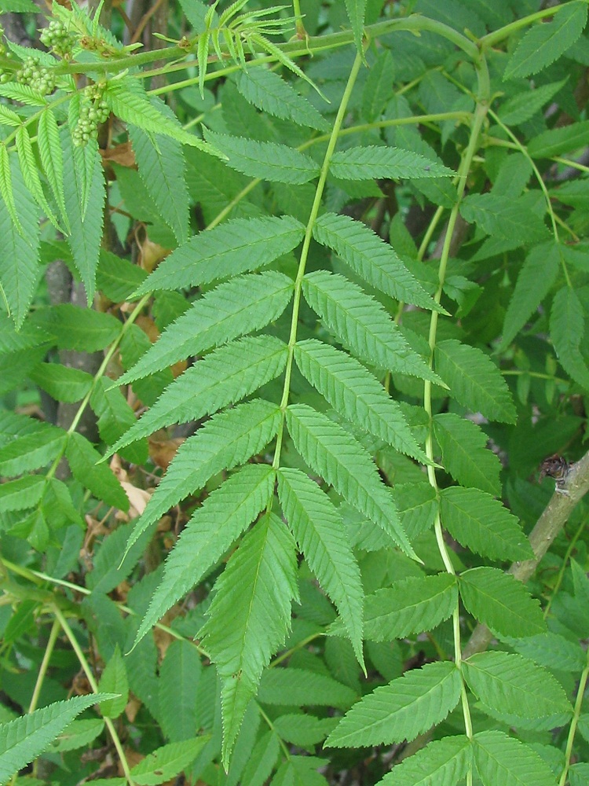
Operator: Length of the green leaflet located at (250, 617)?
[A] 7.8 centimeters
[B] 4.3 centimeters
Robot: A
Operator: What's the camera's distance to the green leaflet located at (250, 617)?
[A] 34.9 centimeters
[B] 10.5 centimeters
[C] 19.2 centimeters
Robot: A
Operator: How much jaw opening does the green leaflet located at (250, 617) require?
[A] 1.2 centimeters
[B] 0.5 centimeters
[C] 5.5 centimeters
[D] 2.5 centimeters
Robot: D
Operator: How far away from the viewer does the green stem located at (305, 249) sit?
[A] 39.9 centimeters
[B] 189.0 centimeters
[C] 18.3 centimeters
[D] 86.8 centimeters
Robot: A
